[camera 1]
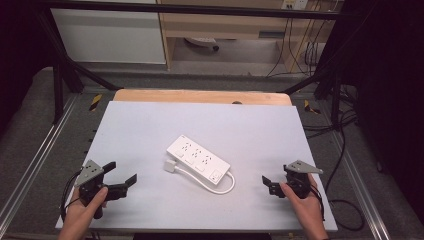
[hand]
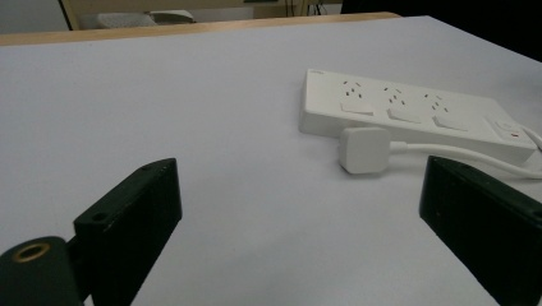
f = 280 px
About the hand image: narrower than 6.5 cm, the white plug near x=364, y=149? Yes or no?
yes

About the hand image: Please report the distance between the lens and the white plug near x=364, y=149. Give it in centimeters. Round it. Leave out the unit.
22

